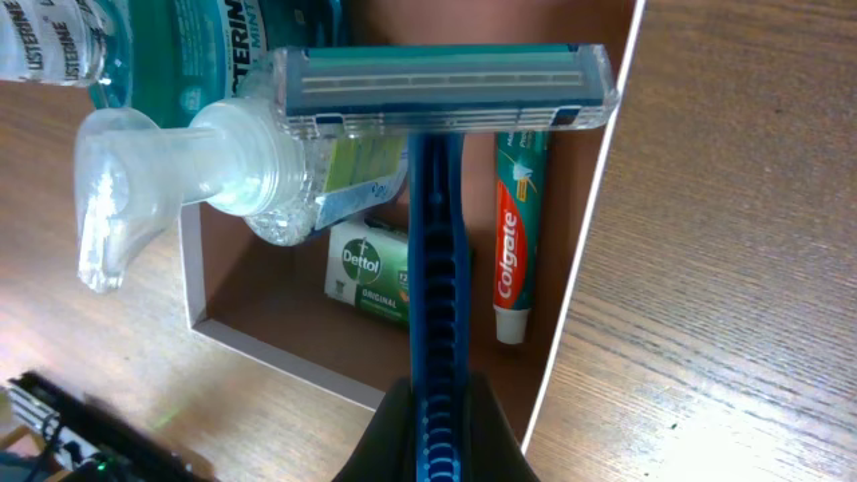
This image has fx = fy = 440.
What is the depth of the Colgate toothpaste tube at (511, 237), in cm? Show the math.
True span ≈ 2.1 cm
Opposite edges: (496, 237), (537, 237)
Span in pixels = 537 - 496 = 41 px
Distance from the camera = focal length * true span / span in pixels = 440 * 2.1 / 41 = 22.5 cm
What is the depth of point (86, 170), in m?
0.116
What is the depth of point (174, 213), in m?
0.131
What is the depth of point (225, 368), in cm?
38.8
